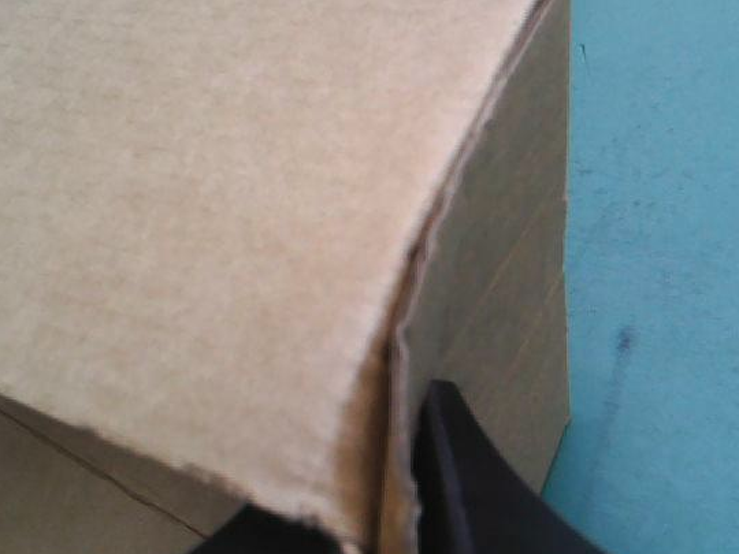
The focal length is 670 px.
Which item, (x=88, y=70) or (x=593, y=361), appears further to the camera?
(x=593, y=361)

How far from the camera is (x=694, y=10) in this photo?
29.4 centimetres

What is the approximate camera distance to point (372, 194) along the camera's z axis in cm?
8.9

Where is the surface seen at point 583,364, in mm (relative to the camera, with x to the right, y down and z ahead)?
(78, 32, 248)

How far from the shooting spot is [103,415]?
3.18 inches

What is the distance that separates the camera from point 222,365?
3.19 inches

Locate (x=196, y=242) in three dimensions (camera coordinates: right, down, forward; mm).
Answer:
(-23, -5, 90)

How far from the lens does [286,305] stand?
84 millimetres

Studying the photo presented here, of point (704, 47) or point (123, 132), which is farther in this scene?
point (704, 47)

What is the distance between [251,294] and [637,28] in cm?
27.7

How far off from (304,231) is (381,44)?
0.109 ft

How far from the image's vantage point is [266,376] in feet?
0.26

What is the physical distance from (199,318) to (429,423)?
0.124 ft

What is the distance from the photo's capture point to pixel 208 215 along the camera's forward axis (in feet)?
0.30

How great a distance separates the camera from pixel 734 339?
23.5 centimetres

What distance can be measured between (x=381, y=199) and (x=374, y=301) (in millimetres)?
15

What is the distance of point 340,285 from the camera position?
0.275 feet

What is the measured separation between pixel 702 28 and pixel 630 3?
0.114ft

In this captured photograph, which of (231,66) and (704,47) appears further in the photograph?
(704,47)

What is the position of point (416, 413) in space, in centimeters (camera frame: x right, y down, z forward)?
(0.7, 2.0, 9.9)
